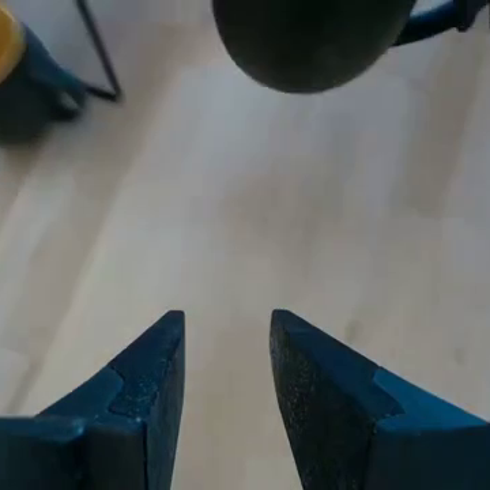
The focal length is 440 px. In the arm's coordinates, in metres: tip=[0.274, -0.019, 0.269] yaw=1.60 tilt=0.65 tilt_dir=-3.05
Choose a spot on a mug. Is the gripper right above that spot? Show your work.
Mug: pixel (4, 89)
Spot straight below the gripper: (215, 369)
Error right in the image ≈ -0.162 m
Error up in the image ≈ 0.213 m
Image right, in the arm's axes = (cos(yaw), sin(yaw)) = (cos(1.60), sin(1.60)) = (-0.029, 1.000)
Image up, in the arm's axes = (-sin(yaw), cos(yaw)) = (-1.000, -0.029)
Move = error right * image right + error up * image up = -0.162 * (-0.029, 1.000) + 0.213 * (-1.000, -0.029) = (-0.208, -0.168) m
Goal = tip + move = (0.274, -0.019) + (-0.208, -0.168) = (0.066, -0.187) m
Distance to move = sqrt((-0.208)^2 + (-0.168)^2) = 0.267 m
Lined up (within 0.02 m)? 0.267 >= 0.02, so no
